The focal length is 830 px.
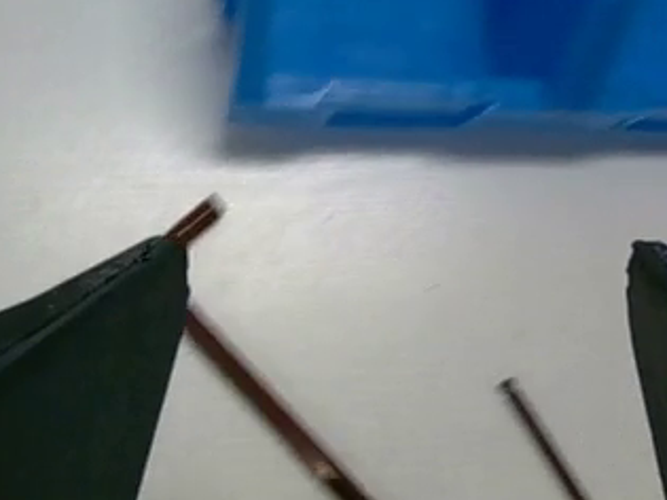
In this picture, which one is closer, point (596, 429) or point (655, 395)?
point (655, 395)

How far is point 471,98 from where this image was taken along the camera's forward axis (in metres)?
0.358

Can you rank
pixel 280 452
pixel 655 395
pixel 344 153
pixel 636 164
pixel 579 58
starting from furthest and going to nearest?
pixel 636 164 > pixel 344 153 > pixel 280 452 > pixel 579 58 > pixel 655 395

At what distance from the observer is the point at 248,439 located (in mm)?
373

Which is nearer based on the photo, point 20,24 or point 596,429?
point 20,24

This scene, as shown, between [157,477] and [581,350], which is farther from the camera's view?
[581,350]

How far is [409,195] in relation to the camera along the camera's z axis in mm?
405

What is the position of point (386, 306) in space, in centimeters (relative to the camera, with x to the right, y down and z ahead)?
(2.6, 2.6, 39.4)

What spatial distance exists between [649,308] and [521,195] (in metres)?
0.293

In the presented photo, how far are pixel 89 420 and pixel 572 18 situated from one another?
0.939 ft

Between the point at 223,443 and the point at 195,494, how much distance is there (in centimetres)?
2.2

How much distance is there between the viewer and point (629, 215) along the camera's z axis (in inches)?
16.90

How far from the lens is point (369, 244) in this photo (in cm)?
39.7

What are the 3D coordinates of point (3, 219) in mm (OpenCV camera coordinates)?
(-137, -14, 365)

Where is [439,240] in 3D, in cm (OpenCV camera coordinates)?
(5.2, -0.5, 40.5)

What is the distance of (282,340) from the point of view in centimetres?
38.2

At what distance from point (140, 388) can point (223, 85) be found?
276 mm

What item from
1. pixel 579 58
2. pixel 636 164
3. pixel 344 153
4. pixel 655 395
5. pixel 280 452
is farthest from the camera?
pixel 636 164

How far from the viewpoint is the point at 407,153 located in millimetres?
408

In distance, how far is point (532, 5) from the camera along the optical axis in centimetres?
37.2

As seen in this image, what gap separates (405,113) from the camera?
370 millimetres

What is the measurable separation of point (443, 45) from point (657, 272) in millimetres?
309

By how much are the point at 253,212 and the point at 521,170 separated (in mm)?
139
